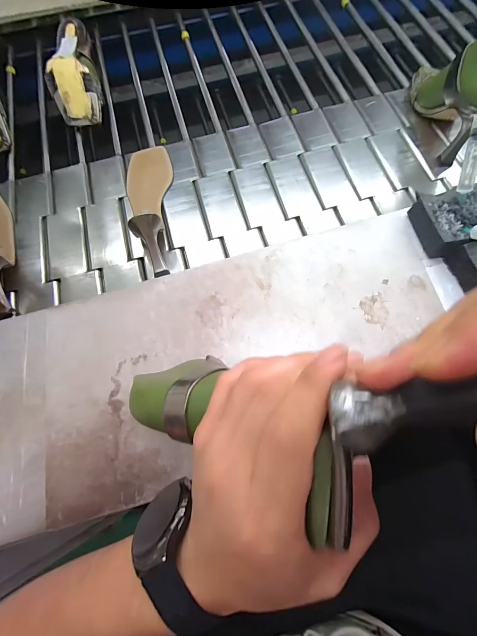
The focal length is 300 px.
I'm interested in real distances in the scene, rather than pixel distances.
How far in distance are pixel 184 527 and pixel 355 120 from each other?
26.40 inches

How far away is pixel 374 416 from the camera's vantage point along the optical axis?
0.112 m

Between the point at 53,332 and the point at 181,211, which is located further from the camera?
the point at 181,211

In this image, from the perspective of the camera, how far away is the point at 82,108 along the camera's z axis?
54.5 centimetres

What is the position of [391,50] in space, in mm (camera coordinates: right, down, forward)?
(338, -589, 665)

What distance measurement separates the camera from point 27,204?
0.517m

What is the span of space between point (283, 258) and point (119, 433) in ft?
0.943

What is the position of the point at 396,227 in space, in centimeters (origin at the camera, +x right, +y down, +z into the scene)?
(21.4, -12.3, 40.9)

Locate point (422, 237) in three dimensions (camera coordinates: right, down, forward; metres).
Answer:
(0.241, -0.105, 0.393)

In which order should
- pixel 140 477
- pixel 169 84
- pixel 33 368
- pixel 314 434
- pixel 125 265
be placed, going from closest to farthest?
1. pixel 314 434
2. pixel 140 477
3. pixel 33 368
4. pixel 125 265
5. pixel 169 84

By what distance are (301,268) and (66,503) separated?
1.215 feet

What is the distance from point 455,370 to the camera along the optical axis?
0.297ft

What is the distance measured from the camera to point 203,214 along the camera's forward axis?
0.496 metres

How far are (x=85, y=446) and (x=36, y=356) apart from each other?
126 mm

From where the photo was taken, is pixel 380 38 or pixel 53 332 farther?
pixel 380 38

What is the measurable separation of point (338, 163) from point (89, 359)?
1.662ft

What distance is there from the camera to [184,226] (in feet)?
1.596

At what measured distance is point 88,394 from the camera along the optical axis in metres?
0.343

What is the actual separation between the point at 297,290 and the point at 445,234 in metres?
0.190

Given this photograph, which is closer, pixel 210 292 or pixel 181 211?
pixel 210 292

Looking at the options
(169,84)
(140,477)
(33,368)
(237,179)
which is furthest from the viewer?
(169,84)

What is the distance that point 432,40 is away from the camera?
65.7 cm

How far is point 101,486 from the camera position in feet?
1.021
